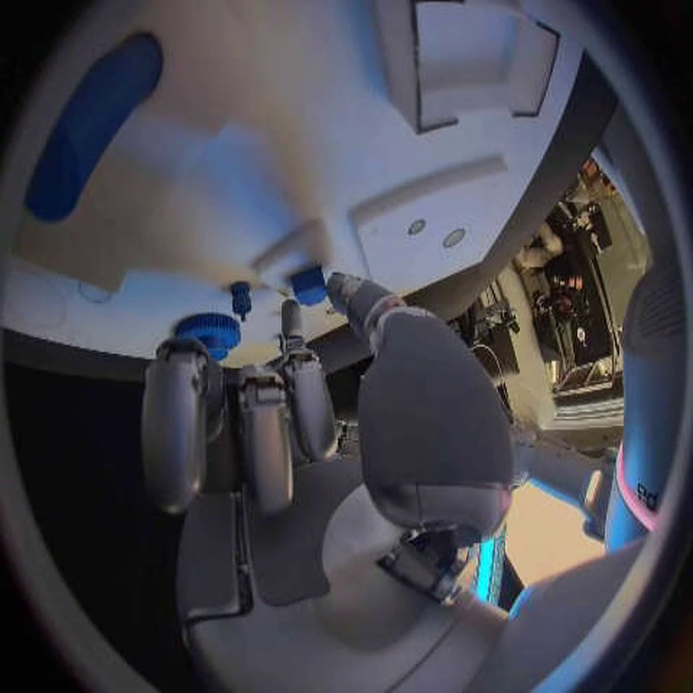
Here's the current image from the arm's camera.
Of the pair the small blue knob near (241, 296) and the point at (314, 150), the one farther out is the small blue knob near (241, 296).
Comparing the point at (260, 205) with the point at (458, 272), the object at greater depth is the point at (458, 272).
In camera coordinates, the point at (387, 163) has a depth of 3.2 inches.
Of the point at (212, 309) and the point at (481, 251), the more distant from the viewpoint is the point at (481, 251).
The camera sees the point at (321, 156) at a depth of 2.8 inches.
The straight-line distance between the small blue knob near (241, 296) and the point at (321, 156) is 3.5 inches.
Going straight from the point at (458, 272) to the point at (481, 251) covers 2.0 inches.
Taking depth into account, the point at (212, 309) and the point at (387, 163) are 5.8 inches apart.
